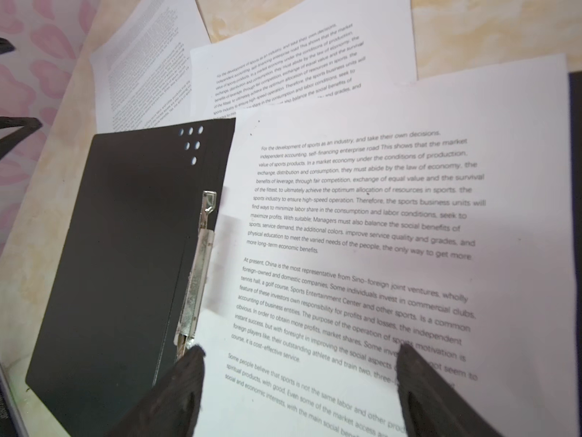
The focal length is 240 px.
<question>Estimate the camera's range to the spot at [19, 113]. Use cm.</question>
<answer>48.1 cm</answer>
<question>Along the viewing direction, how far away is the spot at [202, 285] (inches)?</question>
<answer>6.9 in</answer>
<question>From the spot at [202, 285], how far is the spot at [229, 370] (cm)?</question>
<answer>5.8 cm</answer>
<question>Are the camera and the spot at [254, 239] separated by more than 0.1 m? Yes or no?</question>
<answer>Yes</answer>
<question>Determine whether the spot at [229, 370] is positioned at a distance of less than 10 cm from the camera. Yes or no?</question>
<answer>No</answer>
